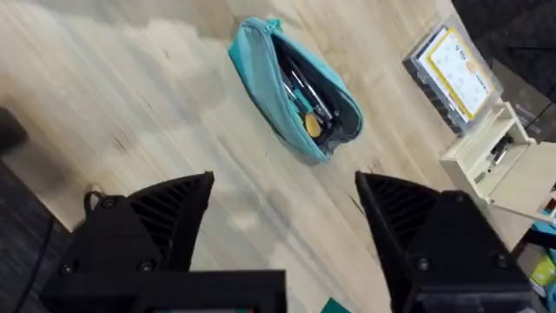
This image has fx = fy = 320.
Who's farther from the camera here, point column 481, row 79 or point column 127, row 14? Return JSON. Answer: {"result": "point column 481, row 79"}
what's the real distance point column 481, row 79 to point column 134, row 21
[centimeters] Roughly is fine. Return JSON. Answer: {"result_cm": 62}
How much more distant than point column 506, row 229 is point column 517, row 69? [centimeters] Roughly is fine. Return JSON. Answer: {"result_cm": 131}
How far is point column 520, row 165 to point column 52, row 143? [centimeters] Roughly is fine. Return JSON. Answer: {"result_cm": 80}
